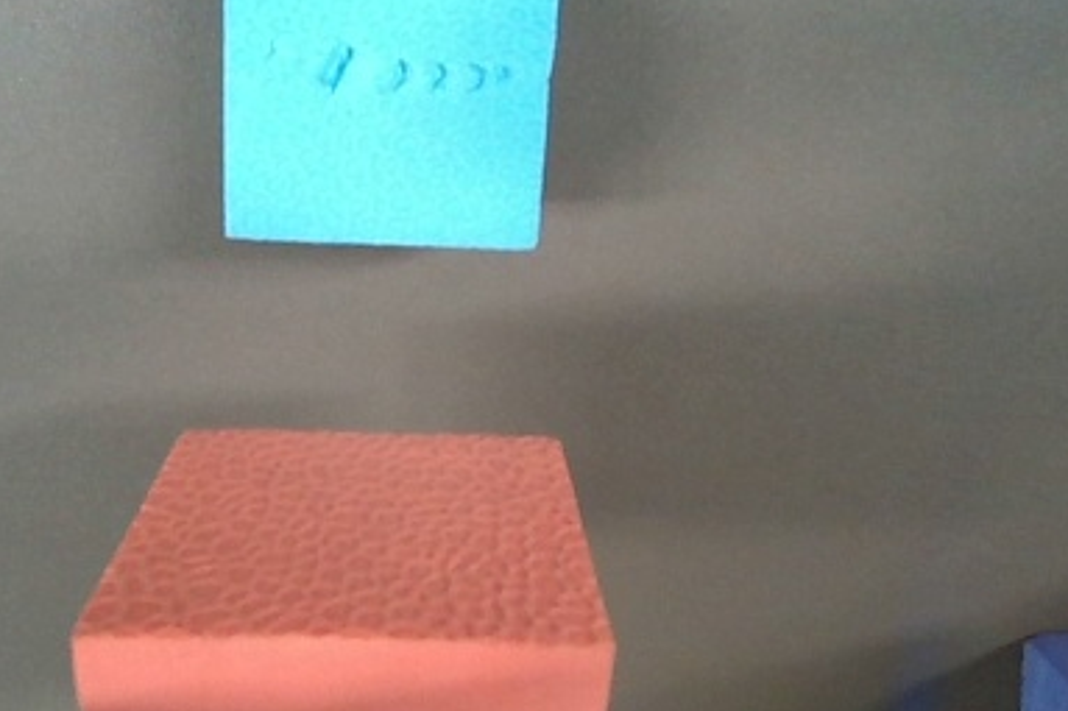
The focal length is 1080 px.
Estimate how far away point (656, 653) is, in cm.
30.3
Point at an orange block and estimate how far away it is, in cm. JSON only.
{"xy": [341, 645], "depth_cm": 11.5}
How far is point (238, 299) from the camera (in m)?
0.271
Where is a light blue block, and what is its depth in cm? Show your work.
Location: (391, 34)
Edges: (224, 70), (547, 84)
Span in the image = sqrt((547 - 224)**2 + (84 - 70)**2) = 323 px
Real span ~ 5.8 cm
Distance from the camera = focal length * real span / span in the image = 1080 * 5.8 / 323 = 19.4 cm
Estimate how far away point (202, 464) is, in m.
0.154
